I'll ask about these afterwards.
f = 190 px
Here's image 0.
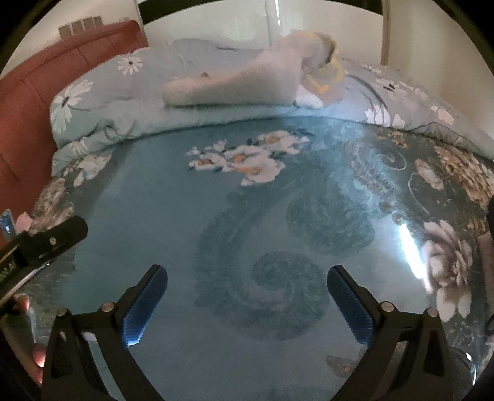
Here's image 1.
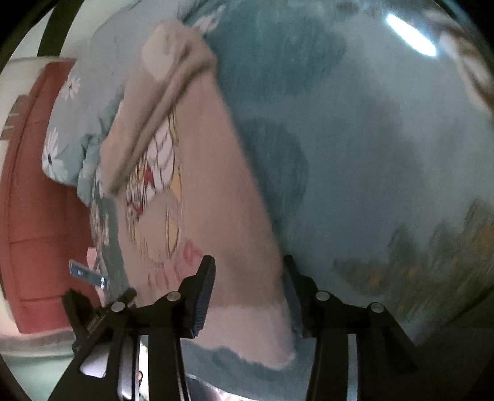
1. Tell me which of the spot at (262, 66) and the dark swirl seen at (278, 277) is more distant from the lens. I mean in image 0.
spot at (262, 66)
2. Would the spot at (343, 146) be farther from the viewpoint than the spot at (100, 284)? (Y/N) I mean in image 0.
Y
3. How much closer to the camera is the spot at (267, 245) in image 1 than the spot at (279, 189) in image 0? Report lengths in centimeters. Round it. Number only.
13
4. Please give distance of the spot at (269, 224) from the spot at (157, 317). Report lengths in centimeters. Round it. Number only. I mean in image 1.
9
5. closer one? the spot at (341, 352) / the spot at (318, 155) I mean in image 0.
spot at (341, 352)
